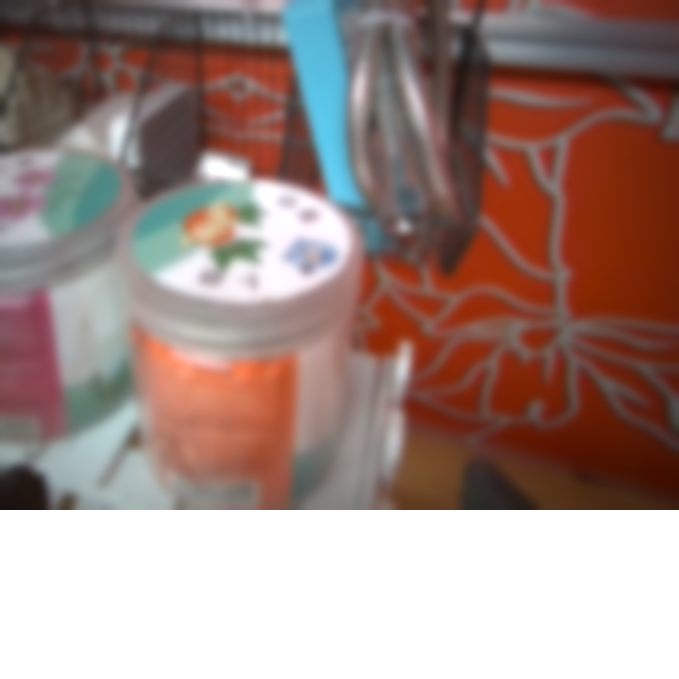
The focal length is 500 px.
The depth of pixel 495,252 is 50 cm.
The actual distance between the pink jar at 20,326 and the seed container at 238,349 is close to 8 cm.
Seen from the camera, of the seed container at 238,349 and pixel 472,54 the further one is pixel 472,54.
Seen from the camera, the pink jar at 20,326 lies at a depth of 16 cm.
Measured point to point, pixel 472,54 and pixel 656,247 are 24 cm apart.
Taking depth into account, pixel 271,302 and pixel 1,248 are 9 cm apart.
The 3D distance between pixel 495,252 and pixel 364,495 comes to 35 cm.
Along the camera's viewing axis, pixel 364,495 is 20 cm out.
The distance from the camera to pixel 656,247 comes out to 48 cm.
